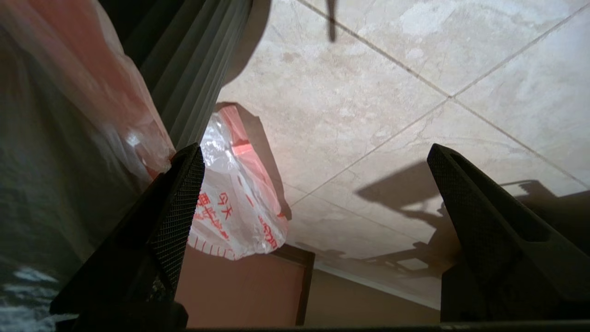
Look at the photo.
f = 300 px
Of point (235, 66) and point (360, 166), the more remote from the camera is point (360, 166).
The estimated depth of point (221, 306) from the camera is 28.4 inches.
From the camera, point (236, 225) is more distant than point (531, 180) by 4.7 inches.
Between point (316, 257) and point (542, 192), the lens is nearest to point (542, 192).
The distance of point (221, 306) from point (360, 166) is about 20.2 inches.
